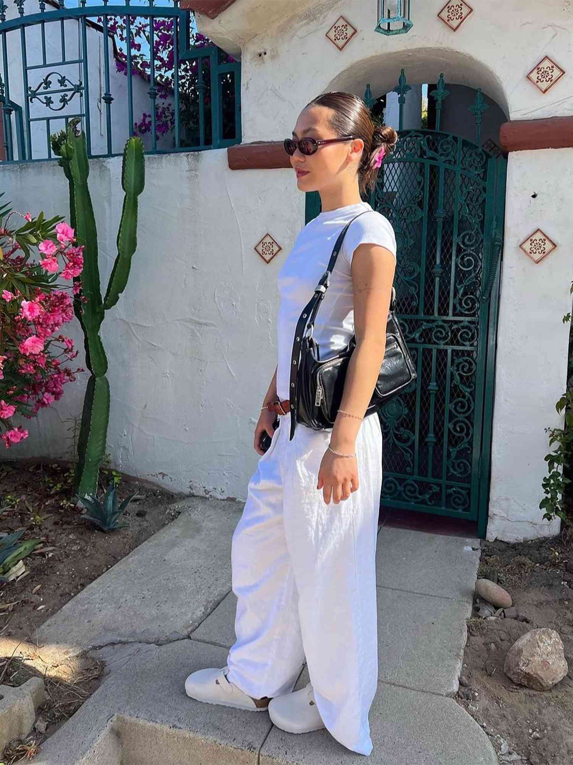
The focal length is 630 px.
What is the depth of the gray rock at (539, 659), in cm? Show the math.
Edges: (503, 667), (568, 667)
Physical span ≈ 25.5 cm
Span in the image = 568 − 503 = 65 px
Depth = focal length × physical span / span in the image = 630 × 25.5 / 65 = 247.2 cm
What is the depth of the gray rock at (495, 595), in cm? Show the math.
Edges: (475, 582), (512, 605)
Physical span ≈ 20.9 cm
Span in the image = √((512 − 475)² + (605 − 582)²) = 44 px
Depth = focal length × physical span / span in the image = 630 × 20.9 / 44 = 299.2 cm
